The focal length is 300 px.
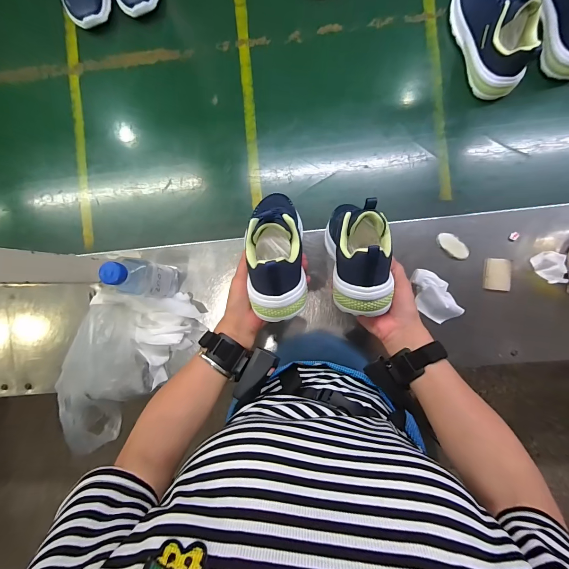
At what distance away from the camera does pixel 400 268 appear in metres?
0.408

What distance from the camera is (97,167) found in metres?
0.594

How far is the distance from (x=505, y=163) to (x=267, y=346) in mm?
545

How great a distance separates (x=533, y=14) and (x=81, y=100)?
79.7cm

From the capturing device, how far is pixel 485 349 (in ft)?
1.743

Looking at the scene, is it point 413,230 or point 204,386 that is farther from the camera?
point 413,230

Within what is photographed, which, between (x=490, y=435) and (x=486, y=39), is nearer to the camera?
(x=490, y=435)

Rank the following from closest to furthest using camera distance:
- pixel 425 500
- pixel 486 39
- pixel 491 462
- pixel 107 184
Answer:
1. pixel 425 500
2. pixel 491 462
3. pixel 486 39
4. pixel 107 184

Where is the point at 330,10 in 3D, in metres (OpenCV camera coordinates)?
(0.085, -0.509, 0.560)

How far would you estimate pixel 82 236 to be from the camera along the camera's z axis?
2.028 ft

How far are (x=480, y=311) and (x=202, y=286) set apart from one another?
505mm

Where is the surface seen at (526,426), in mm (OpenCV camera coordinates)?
(921, 539, 1148)

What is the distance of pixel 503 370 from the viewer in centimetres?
118.4

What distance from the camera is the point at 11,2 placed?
637 mm

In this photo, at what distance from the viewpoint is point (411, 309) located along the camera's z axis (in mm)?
382

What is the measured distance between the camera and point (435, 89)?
0.547m

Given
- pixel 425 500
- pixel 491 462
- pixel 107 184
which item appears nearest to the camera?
pixel 425 500

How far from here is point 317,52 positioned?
56.7 cm

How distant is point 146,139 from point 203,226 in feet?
0.627

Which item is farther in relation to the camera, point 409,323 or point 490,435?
point 409,323

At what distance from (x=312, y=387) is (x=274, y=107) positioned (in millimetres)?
509

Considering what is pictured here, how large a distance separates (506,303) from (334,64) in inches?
21.05

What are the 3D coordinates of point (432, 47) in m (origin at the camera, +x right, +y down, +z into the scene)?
(0.269, -0.431, 0.548)
